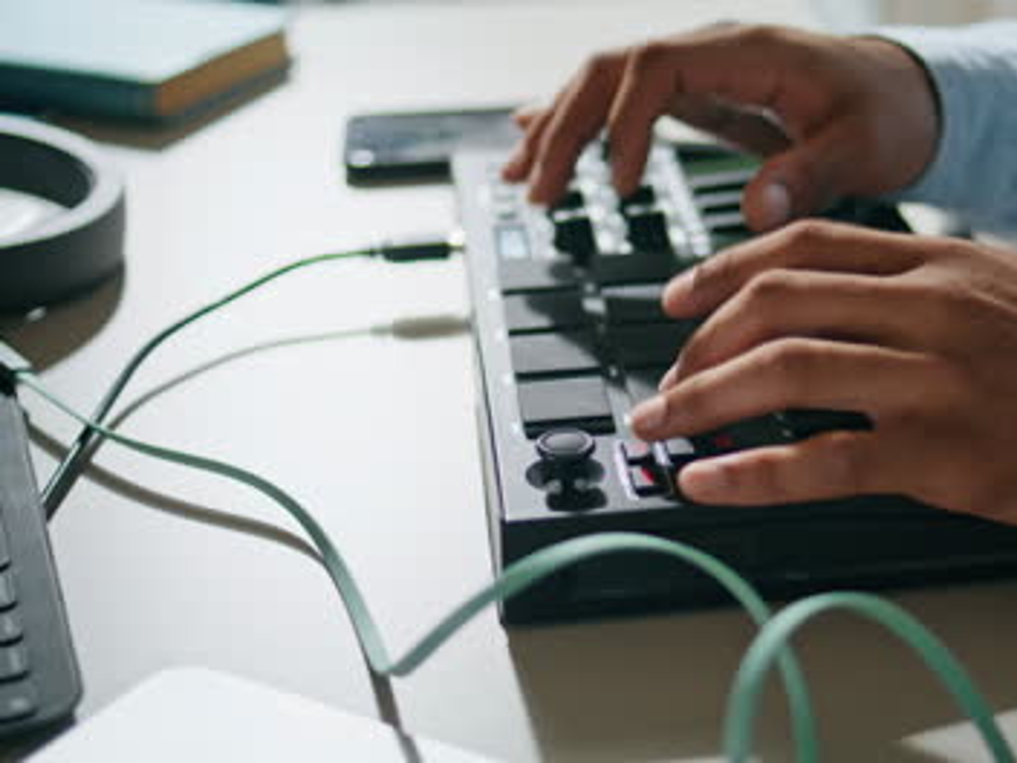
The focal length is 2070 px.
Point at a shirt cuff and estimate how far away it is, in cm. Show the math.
Position in the image: (963, 99)
Opposite edges: (943, 206), (977, 24)
Size in pixels = sqrt((977 - 943)^2 + (206 - 24)^2) = 185 px
Actual size: about 8.2 cm
Depth = focal length * actual size / size in pixels = 2070 * 8.2 / 185 = 91.8 cm
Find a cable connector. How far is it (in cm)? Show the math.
Position in the image: (417, 247)
Opposite edges: (371, 252), (463, 244)
Size in pixels = sqrt((463 - 371)^2 + (252 - 244)^2) = 92 px
Actual size: about 3.9 cm
Depth = focal length * actual size / size in pixels = 2070 * 3.9 / 92 = 87.8 cm
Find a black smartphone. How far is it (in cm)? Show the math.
Position in the image: (417, 143)
Opposite edges: (345, 157), (515, 125)
Size in pixels = sqrt((515 - 345)^2 + (157 - 125)^2) = 173 px
Actual size: about 8.1 cm
Depth = focal length * actual size / size in pixels = 2070 * 8.1 / 173 = 96.9 cm
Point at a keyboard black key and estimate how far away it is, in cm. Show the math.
Position in the image: (824, 420)
Opposite edges: (781, 420), (871, 423)
Size in pixels = sqrt((871 - 781)^2 + (423 - 420)^2) = 90 px
Actual size: about 3.0 cm
Depth = focal length * actual size / size in pixels = 2070 * 3.0 / 90 = 69.0 cm
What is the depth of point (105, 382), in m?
0.78
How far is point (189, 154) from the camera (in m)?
0.97
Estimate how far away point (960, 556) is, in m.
0.69
